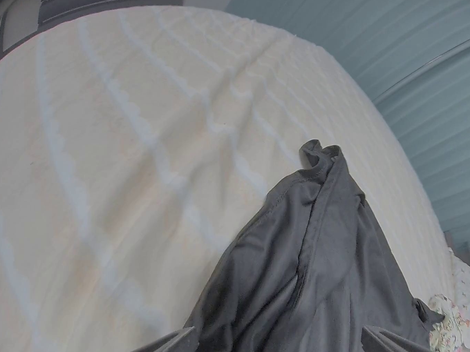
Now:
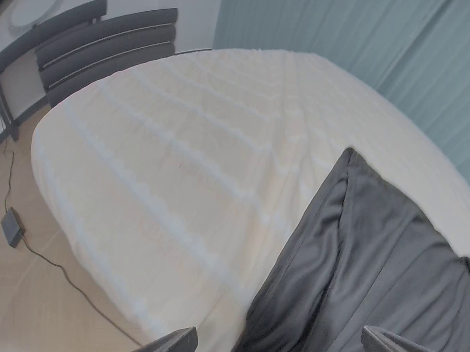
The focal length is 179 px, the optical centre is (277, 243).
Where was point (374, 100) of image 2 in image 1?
[367, 111]
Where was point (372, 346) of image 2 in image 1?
on the gripper
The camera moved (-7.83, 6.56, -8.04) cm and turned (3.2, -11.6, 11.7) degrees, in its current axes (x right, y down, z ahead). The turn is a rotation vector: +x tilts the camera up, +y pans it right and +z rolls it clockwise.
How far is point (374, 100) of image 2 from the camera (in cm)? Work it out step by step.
In image 1: (367, 111)
Lens distortion: too large to triangulate
Depth by eye ≈ 64.2 cm
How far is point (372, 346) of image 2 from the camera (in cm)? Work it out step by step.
In image 1: it moves with the camera, so can't triangulate
Depth by eye ≈ 7.9 cm
